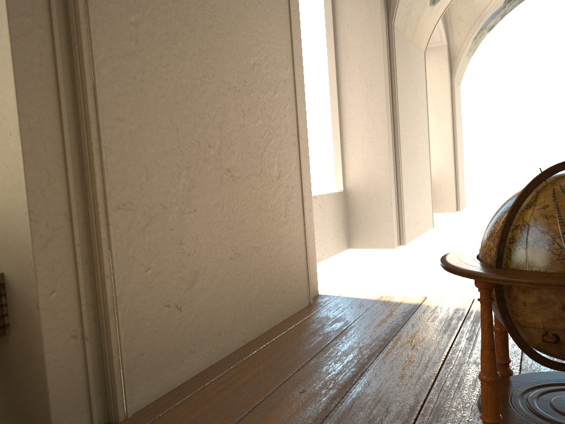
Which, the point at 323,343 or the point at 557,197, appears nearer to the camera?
the point at 557,197

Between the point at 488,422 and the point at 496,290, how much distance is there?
0.59m

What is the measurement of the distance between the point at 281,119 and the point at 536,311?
149 inches

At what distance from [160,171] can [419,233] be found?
876 centimetres

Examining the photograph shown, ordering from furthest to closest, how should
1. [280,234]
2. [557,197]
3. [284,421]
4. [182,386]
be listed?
[280,234]
[182,386]
[284,421]
[557,197]

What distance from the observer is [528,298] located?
7.62 feet

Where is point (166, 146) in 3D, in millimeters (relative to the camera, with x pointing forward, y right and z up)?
(3895, -839, 474)

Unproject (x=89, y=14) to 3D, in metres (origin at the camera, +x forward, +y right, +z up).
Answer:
(3.25, -1.16, 1.19)

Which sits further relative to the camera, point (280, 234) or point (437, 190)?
point (437, 190)

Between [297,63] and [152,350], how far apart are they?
392 cm

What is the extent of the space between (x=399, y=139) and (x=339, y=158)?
121cm

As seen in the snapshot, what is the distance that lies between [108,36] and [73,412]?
2.31m

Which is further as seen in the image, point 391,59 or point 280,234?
point 391,59

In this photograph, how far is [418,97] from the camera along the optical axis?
477 inches

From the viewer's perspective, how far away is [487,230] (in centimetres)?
264

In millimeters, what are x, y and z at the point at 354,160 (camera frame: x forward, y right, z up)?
(10276, 1375, 981)

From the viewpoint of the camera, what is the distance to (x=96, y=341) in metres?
3.33

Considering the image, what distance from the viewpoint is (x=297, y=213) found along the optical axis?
233 inches

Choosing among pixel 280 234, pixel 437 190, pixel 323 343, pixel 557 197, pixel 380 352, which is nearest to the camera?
pixel 557 197

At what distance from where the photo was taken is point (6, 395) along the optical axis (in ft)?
10.3

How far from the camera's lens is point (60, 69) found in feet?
10.3

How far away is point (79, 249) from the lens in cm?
322

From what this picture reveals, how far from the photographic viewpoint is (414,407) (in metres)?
3.27
